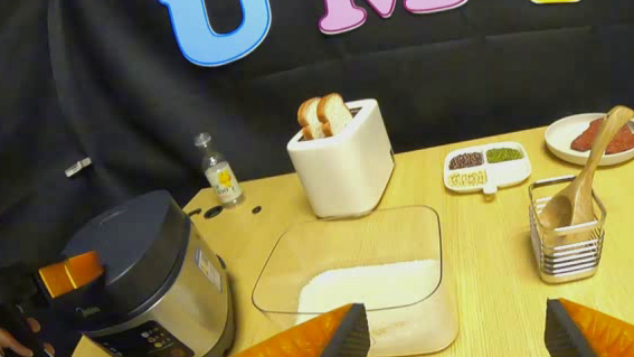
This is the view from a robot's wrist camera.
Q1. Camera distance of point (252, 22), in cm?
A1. Looking through the camera, point (252, 22) is about 84.4 cm away.

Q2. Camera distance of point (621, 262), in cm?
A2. Looking through the camera, point (621, 262) is about 30.0 cm away.

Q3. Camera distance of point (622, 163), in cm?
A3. Looking through the camera, point (622, 163) is about 44.4 cm away.

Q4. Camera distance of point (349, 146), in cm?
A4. Looking through the camera, point (349, 146) is about 58.5 cm away.

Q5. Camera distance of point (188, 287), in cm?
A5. Looking through the camera, point (188, 287) is about 39.8 cm away.

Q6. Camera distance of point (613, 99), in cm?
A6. Looking through the camera, point (613, 99) is about 70.9 cm away.

